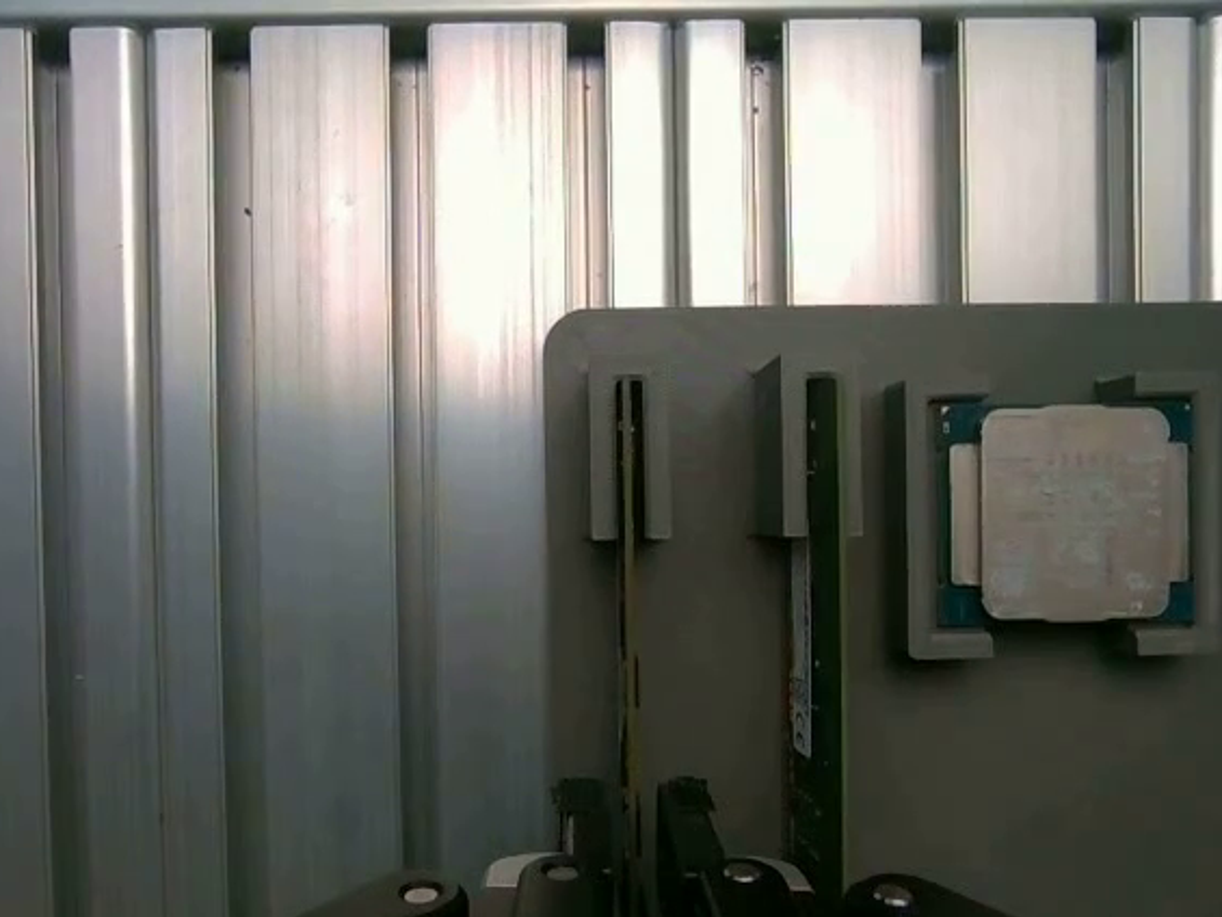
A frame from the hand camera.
[request] Determine the physical width of the square silver processor.
a: 377 mm b: 182 mm c: 43 mm d: 88 mm
[reply] c
[request] For this image, determine the depth of the square silver processor.
a: 169 mm b: 308 mm
[reply] a
